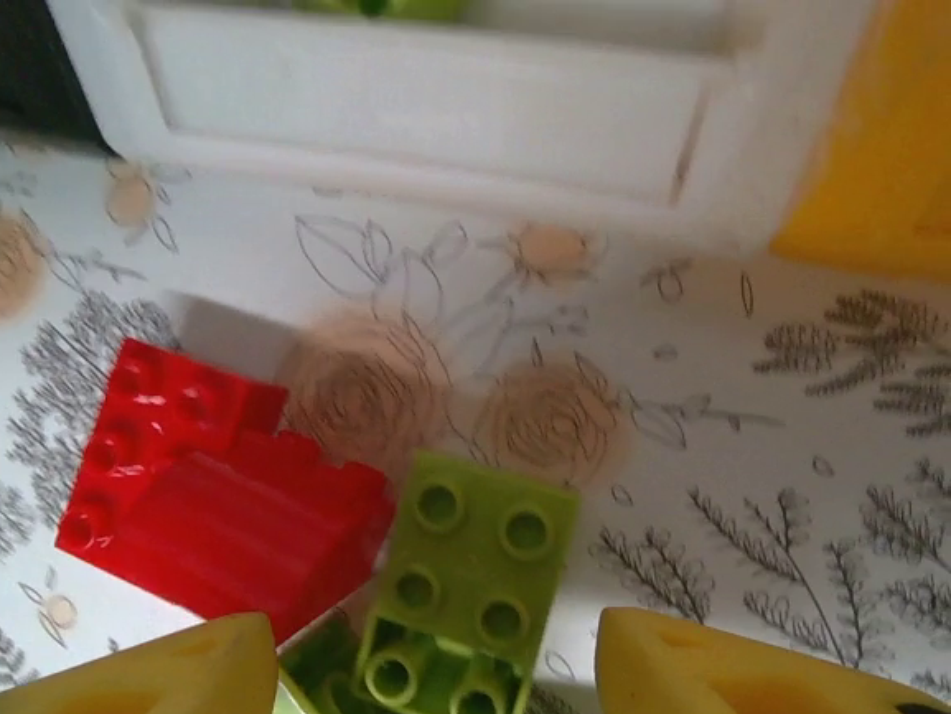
Prompt: Is the lime green lego at <468, 581> inside 1 centimeter of the manipulator's finger tips?
a) Yes b) No
Response: b

Prompt: You're trying to reach the white container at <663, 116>. Move left or right?
a) right b) left
Response: a

Prompt: Along the approach direction, how far is the white container past the fingertips?
a) 4 centimeters b) 7 centimeters c) 3 centimeters
Response: c

